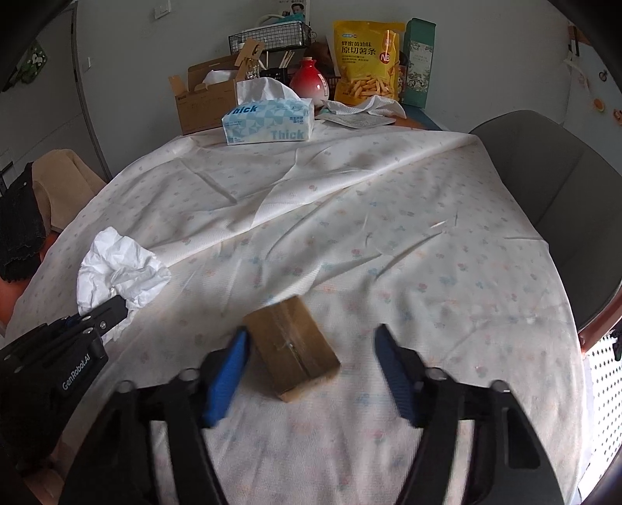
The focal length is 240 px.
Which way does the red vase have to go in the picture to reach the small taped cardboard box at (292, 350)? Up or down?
down
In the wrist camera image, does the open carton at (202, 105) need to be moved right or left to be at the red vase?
right
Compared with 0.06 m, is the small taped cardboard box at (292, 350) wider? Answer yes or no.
no
